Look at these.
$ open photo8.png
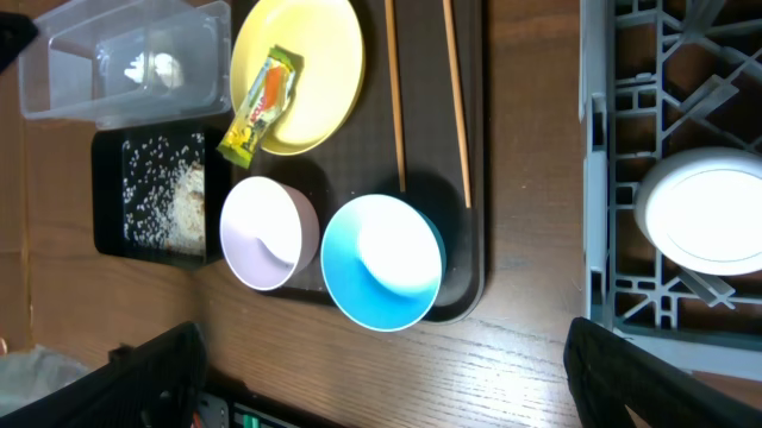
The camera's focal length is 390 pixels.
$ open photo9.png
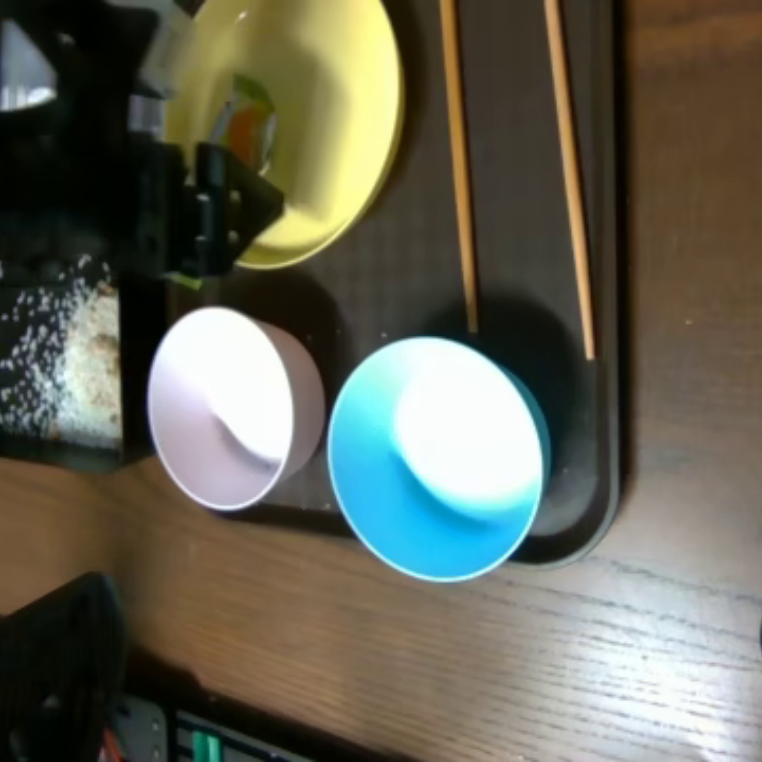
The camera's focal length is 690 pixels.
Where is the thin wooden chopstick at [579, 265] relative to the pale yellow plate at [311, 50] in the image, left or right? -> right
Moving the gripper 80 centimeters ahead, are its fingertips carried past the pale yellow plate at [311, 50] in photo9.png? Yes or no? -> Yes
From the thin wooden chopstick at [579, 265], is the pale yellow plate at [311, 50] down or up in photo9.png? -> up
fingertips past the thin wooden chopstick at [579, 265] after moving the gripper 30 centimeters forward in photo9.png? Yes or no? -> Yes
